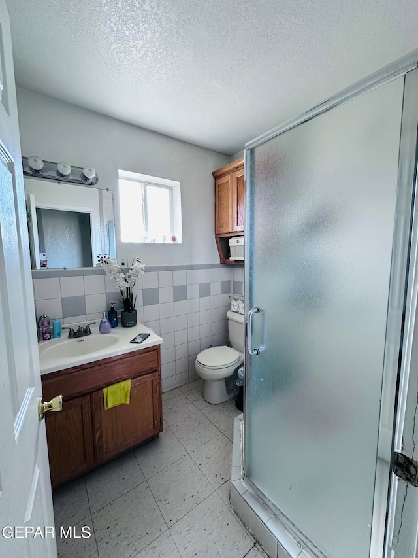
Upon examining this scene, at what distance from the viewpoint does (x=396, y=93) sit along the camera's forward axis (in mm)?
639

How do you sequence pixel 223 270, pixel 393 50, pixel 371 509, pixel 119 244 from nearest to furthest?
pixel 371 509, pixel 393 50, pixel 119 244, pixel 223 270

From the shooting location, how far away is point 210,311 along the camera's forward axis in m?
2.47

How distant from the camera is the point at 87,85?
1.38m

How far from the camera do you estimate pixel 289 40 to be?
3.65 ft

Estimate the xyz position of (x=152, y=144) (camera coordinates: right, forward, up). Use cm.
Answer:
(-48, 195, 114)

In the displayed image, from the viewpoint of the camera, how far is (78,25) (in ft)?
3.36

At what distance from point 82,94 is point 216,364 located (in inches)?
84.7

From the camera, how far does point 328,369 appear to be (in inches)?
33.0

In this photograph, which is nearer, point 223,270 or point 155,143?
point 155,143

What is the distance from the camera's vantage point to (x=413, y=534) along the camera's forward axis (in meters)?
0.56

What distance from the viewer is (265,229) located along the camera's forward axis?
1.05 m

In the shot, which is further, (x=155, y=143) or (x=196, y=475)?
(x=155, y=143)

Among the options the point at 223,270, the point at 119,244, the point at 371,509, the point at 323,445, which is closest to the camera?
the point at 371,509

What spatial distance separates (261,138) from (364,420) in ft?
3.81

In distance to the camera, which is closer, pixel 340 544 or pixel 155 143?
pixel 340 544

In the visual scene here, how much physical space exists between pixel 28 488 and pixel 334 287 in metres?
1.02

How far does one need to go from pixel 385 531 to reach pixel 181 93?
7.13 feet

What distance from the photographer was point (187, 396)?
85.0 inches

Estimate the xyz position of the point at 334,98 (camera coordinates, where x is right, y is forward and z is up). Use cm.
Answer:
(42, 76, 60)

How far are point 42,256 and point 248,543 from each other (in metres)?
1.97

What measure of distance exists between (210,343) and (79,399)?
4.69 ft

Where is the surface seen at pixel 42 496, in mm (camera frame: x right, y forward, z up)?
(-493, 676, -645)
